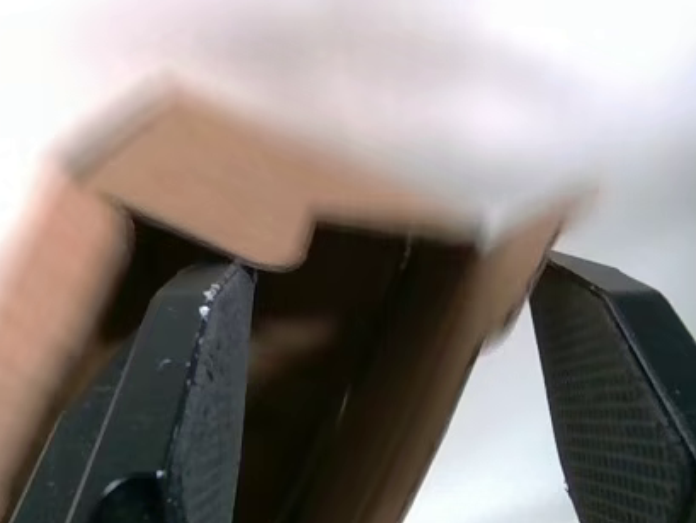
Guess how far the surface at (693, 397) is from the lens. (Unit: cm) Answer in JSON.
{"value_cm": 6.4}
closer to camera: the surface at (553, 281) or the surface at (667, 353)? Answer in JSON.
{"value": "surface at (667, 353)"}
how far away is the surface at (693, 397) from the surface at (216, 471)
(Unit: cm) Answer in JSON.
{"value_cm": 4.8}
Estimate how far from the lens the surface at (216, 471) is. (Unit: cm) Answer in JSON.
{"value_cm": 7.3}
